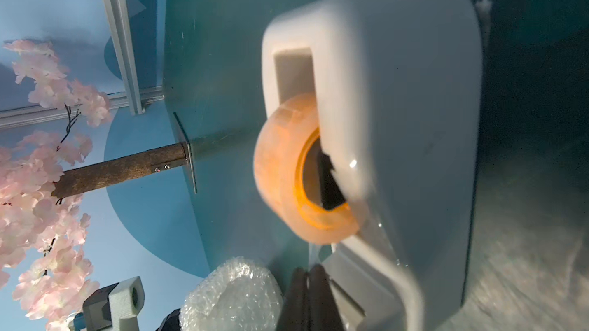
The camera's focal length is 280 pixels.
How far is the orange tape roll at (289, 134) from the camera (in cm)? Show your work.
Physical size ≈ 4.2 cm
Edges: (275, 111), (320, 244)
Apparent size = √((320 − 275)² + (244 − 111)²) = 140 px
Depth = focal length × physical size ÷ apparent size = 280 × 4.2 ÷ 140 = 8.4 cm
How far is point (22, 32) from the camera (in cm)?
50.5
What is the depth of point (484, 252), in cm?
9.6
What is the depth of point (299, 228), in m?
0.086
